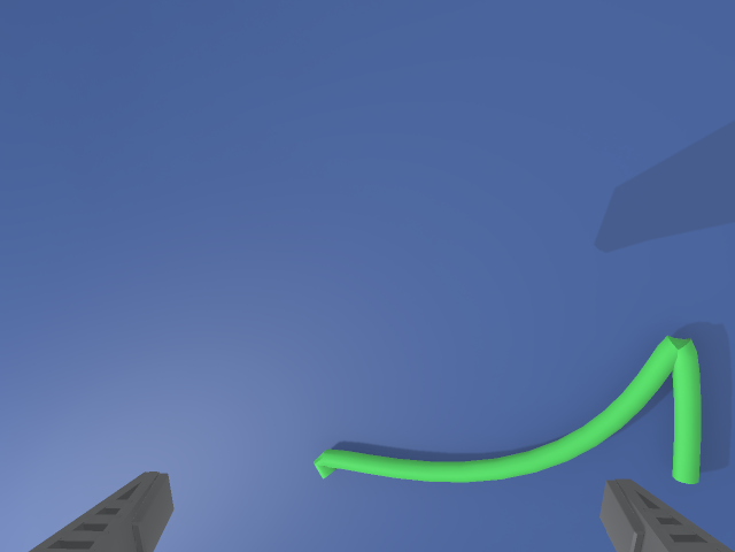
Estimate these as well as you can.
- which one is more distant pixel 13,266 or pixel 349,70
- Pixel 13,266.
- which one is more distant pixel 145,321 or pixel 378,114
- Pixel 145,321.
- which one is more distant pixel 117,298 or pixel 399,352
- Pixel 117,298.
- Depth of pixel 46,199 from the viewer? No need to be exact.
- 25 cm.
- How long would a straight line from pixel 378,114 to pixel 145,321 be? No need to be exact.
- 14 cm.
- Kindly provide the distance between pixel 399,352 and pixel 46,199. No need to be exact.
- 18 cm.
